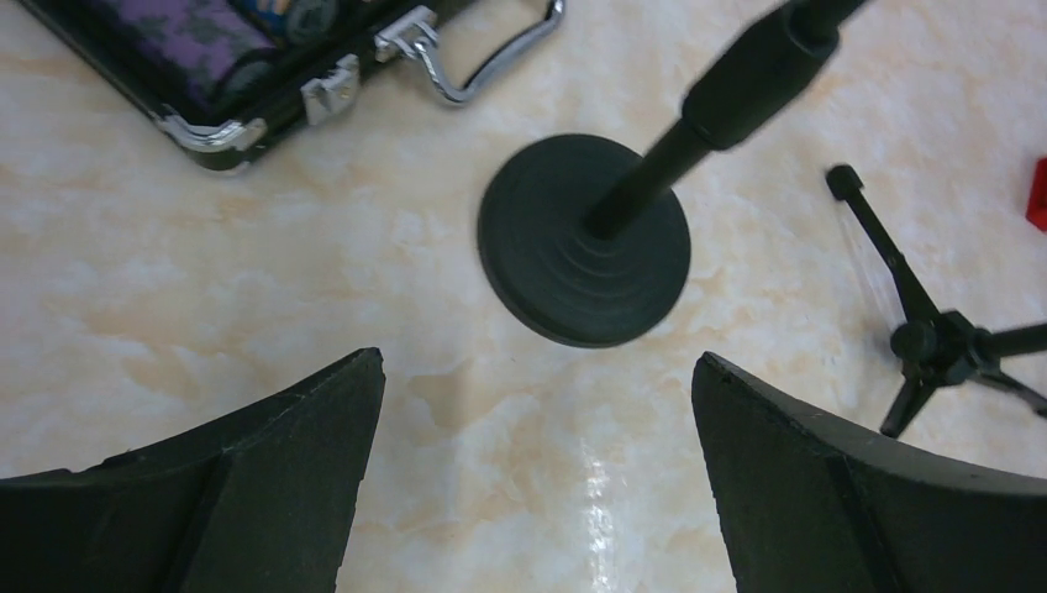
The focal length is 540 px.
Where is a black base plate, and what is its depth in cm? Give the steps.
Location: (590, 290)
Endpoints: (509, 160), (656, 323)
Apparent size = sqrt((656 - 509)^2 + (323 - 160)^2) = 219 px
Real size ≈ 10.5 cm
Depth = focal length * real size / apparent size = 540 * 10.5 / 219 = 25.9 cm
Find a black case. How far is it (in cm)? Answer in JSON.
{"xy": [390, 33], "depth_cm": 22.8}
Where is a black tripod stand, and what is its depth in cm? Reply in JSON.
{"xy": [950, 352], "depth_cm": 27.1}
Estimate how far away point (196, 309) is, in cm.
21.1
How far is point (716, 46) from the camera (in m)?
0.339
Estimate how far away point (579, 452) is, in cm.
24.0
